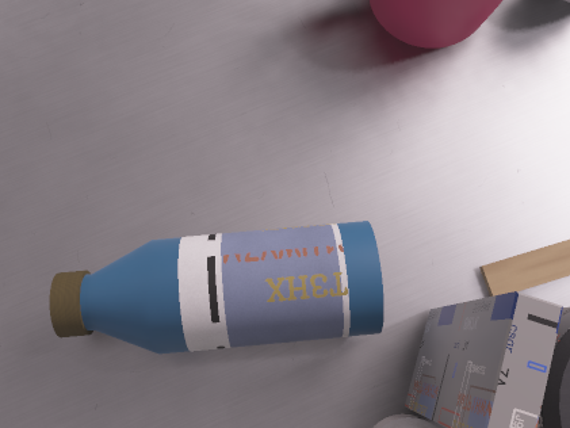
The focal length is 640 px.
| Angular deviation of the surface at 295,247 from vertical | 57° |
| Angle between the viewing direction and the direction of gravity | 11° |
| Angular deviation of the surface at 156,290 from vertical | 90° |
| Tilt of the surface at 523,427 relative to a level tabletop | 0° |
